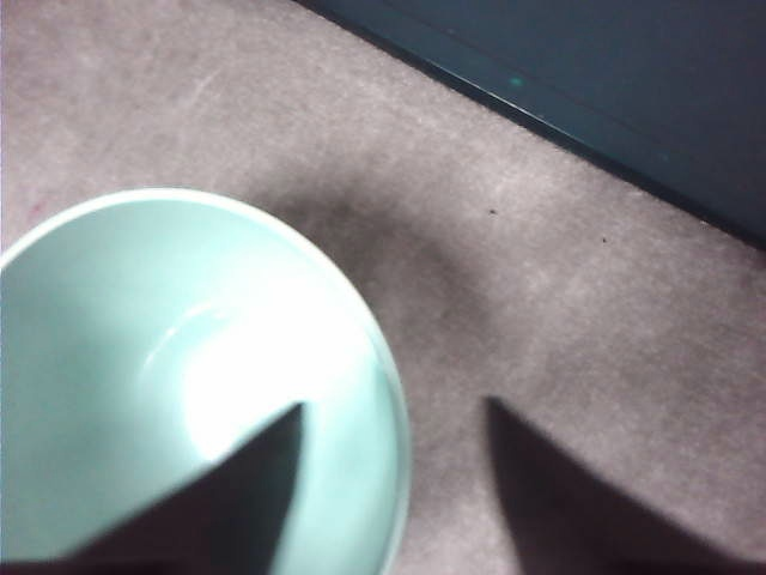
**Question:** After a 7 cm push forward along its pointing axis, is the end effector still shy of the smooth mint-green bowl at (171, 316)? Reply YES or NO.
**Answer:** NO

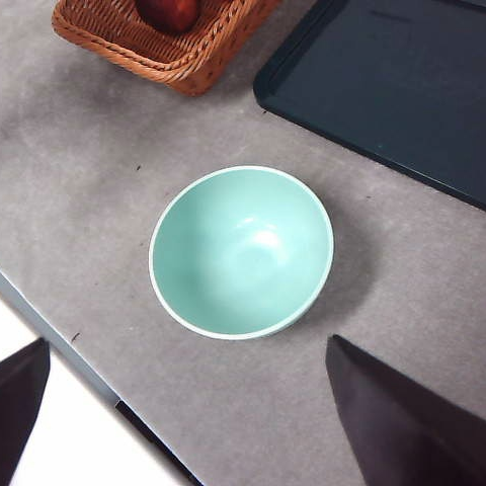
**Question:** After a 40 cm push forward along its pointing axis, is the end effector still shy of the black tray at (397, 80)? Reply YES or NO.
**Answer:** NO

